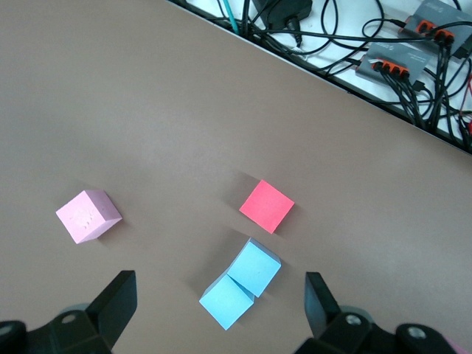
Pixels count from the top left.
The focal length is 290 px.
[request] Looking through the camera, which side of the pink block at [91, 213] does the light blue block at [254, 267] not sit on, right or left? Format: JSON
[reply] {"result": "left"}
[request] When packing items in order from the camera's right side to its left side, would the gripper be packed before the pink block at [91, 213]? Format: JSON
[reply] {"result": "yes"}
